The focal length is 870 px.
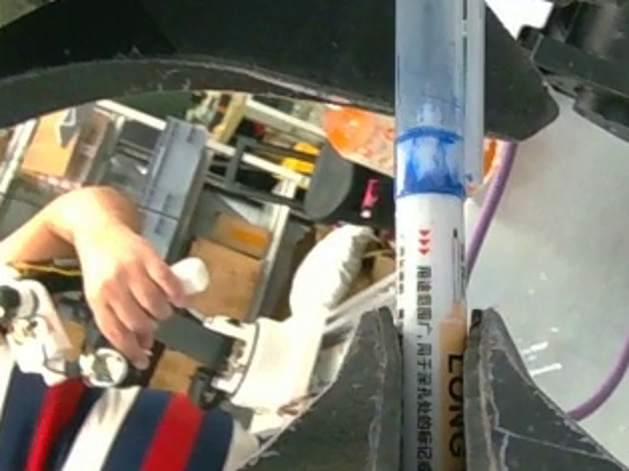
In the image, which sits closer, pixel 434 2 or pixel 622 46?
pixel 434 2

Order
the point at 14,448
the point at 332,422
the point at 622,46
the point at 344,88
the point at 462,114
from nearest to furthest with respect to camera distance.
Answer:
the point at 332,422
the point at 462,114
the point at 344,88
the point at 622,46
the point at 14,448

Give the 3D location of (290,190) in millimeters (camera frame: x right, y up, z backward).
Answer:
(-90, 200, -3902)

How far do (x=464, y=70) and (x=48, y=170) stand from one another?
3.725 metres

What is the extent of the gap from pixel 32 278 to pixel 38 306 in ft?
0.125

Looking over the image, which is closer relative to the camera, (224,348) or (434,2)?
(434,2)

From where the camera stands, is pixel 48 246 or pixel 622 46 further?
pixel 48 246

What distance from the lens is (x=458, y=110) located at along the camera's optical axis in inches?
5.44

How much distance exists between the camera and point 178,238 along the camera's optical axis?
12.101 feet

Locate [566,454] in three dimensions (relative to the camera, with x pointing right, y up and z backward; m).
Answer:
(0.025, -0.022, -0.082)

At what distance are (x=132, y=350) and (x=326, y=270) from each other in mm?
1978

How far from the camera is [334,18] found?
0.579 ft

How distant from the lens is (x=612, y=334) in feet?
1.610

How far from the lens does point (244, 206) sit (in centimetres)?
392.0

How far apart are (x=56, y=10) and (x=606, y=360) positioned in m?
0.395

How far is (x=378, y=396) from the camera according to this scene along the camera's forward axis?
10.2cm

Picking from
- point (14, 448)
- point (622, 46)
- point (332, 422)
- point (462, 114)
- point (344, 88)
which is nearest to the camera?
point (332, 422)

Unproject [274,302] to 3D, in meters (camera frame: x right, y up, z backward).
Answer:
(-0.150, -0.278, -3.663)

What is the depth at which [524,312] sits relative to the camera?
611 mm

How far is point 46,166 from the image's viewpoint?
12.151ft

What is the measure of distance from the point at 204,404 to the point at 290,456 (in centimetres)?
102.9

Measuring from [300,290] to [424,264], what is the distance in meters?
2.759

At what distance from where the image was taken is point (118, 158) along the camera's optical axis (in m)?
3.784
